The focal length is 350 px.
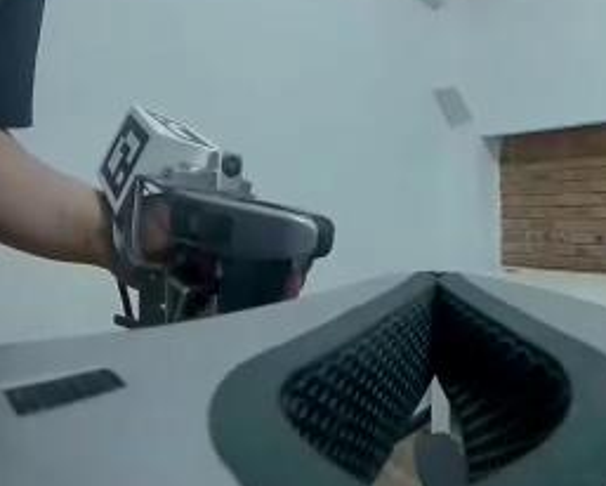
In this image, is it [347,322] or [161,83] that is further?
[161,83]

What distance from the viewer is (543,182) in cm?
146.5

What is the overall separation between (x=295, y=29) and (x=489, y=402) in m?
1.308

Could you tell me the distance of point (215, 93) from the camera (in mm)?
1051

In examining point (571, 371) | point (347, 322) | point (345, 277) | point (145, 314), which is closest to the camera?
point (571, 371)

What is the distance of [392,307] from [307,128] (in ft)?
3.969

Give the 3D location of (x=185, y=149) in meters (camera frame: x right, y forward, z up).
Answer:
(-0.091, 0.279, 0.065)

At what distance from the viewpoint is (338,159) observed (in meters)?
1.320

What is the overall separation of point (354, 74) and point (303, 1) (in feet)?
1.148

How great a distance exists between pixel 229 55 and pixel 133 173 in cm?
94.2

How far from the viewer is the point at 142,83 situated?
94.0cm

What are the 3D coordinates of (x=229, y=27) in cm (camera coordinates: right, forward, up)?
(-27.0, 102.4, 63.5)

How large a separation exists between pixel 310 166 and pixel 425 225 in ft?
2.170

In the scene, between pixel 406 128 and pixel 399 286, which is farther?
pixel 406 128

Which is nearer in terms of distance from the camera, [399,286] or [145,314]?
[399,286]

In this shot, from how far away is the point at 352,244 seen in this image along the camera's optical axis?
1.405 metres

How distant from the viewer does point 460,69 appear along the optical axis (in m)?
1.599

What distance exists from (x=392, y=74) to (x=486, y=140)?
0.644 metres

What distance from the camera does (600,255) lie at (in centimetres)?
128.0

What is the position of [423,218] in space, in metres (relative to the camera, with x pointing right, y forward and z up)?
(0.534, 1.599, 0.095)

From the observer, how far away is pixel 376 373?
0.316ft

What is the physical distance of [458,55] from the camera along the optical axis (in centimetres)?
158.8

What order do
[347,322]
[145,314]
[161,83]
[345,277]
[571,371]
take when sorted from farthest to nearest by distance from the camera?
1. [345,277]
2. [161,83]
3. [145,314]
4. [347,322]
5. [571,371]
